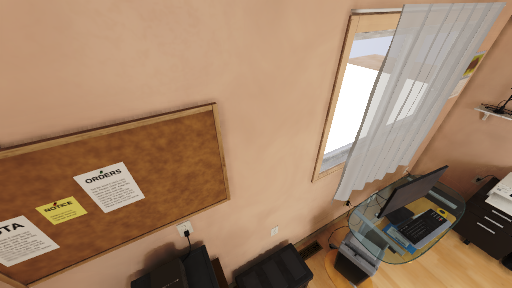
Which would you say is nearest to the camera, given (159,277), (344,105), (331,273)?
(159,277)

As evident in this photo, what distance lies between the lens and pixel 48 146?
21.85 inches

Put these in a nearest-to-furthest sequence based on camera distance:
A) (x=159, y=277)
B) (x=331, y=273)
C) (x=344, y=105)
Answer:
(x=159, y=277) < (x=331, y=273) < (x=344, y=105)

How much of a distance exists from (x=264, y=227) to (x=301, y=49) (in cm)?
130.2

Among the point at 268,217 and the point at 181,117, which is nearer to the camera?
the point at 181,117

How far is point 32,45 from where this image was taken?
0.457 m

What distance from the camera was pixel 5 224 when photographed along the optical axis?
612mm

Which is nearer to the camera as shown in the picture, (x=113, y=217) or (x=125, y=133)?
(x=125, y=133)

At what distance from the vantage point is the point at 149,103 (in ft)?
2.124

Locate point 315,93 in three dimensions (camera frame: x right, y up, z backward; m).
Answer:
(0.320, 0.271, -1.015)

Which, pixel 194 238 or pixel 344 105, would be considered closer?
pixel 194 238

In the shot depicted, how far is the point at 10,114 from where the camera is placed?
1.638ft

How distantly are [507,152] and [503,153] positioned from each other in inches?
1.18

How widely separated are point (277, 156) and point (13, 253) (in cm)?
113.7

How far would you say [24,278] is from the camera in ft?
2.427

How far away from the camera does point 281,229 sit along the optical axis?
170.9 centimetres

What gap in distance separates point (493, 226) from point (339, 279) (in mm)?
1682

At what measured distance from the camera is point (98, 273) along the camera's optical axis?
36.61 inches

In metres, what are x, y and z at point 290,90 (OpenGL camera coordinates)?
(0.168, 0.260, -0.920)

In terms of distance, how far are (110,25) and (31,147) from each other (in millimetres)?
412

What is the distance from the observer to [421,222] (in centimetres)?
153.2

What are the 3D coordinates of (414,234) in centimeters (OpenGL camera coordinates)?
(121.4, -69.3, -144.8)

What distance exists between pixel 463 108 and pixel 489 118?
23.2cm
